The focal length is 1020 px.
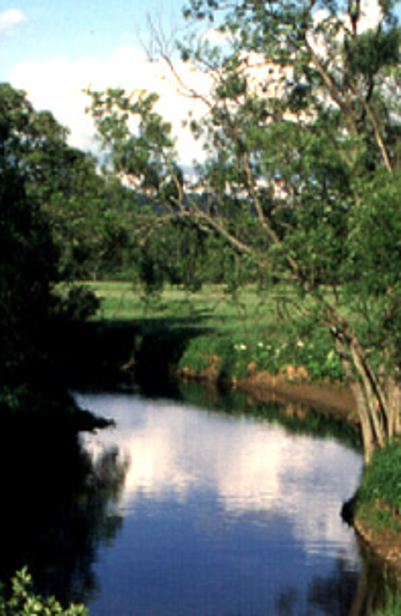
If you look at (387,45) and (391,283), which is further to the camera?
(387,45)

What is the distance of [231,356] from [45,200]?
14918 mm

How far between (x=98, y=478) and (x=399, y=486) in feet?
33.4

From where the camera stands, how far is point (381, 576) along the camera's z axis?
1996 centimetres

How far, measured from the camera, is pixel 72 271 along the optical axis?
1574 inches

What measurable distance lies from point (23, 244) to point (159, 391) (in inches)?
461

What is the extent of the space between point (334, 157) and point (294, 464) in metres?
10.1

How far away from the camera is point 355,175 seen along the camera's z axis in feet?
80.5

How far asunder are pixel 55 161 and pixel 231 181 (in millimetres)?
30728

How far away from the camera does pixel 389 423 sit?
83.3 ft

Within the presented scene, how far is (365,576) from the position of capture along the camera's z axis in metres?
20.1

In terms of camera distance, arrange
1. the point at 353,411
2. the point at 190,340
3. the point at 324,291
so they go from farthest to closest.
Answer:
the point at 190,340
the point at 353,411
the point at 324,291

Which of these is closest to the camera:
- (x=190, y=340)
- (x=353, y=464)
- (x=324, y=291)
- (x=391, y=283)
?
(x=391, y=283)

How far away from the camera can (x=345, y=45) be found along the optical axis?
26.5 metres

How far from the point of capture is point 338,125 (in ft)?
91.7

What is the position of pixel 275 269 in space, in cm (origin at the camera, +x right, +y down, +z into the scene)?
(189, -97, 2538)

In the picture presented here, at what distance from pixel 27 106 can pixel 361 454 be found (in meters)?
31.4

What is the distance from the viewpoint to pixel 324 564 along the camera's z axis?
68.3ft

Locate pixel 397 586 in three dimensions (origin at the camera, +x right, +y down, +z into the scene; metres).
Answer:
(3.67, 5.17, 19.04)

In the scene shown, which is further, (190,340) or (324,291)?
(190,340)

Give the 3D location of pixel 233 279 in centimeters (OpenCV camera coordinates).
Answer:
(85, -75, 2645)

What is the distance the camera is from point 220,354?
158 feet

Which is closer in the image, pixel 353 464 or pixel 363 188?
pixel 363 188
